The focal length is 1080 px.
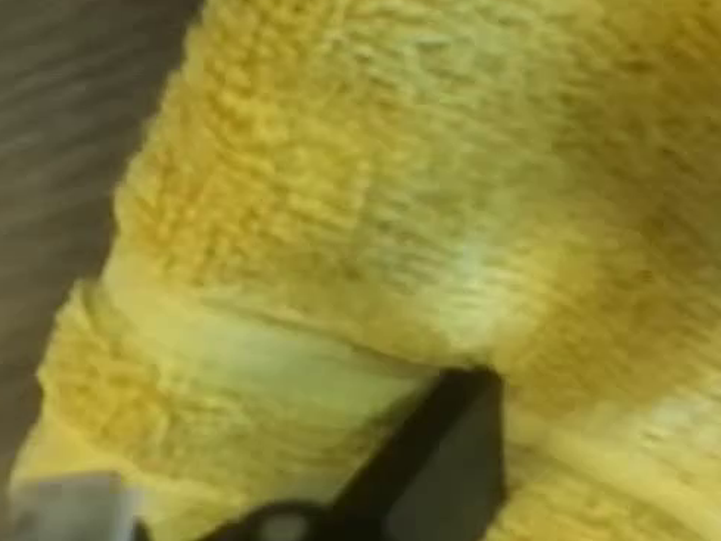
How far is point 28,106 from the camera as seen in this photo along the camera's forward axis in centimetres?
13.6

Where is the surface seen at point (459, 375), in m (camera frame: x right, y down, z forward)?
(0.013, 0.014, 0.141)

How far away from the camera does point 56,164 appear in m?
0.139

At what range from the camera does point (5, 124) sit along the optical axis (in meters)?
0.137

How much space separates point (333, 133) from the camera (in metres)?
0.129

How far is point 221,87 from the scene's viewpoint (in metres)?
0.130

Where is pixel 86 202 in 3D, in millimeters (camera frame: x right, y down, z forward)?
(-33, -8, 142)

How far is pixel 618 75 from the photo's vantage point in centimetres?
12.6

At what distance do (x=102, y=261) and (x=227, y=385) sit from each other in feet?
0.074

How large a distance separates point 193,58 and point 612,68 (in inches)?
1.91

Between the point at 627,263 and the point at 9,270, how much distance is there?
0.254ft

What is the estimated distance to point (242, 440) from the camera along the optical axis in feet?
0.472

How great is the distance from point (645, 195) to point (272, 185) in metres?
0.046

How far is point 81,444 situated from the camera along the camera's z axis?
14.6cm

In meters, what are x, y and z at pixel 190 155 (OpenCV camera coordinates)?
(-0.019, -0.014, 0.134)

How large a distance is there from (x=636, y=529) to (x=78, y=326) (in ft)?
0.256

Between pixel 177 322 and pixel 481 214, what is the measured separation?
40 millimetres

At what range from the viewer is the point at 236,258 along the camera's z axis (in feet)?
0.448
